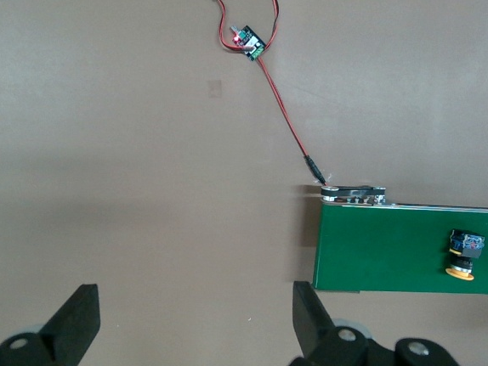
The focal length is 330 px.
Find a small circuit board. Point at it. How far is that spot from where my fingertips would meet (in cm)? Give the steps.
Where the fingertips would meet: at (197, 290), depth ≈ 16.4 cm
Small circuit board: at (245, 36), depth ≈ 54.5 cm
Forward = object depth - fingertip depth = 54.5 - 16.4 = 38.1 cm
Right of the fingertips ≈ 5.4 cm
Down from the fingertips ≈ -27.6 cm
Distance = √(forward² + right² + down²) = √(38.1² + 5.4² + (-27.6)²) = 47.4 cm
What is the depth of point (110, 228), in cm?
59.1
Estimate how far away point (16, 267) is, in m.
0.592
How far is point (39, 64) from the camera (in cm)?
54.1
